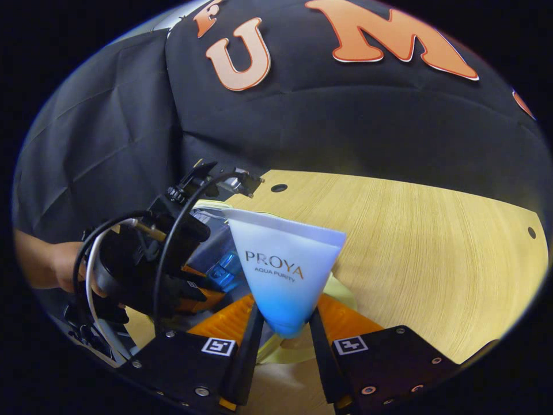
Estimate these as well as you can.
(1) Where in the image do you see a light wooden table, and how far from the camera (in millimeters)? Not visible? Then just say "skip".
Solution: 430,248, 252 mm
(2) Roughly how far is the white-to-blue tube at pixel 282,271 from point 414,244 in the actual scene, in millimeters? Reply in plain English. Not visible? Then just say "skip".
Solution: Straight line: 325 mm.
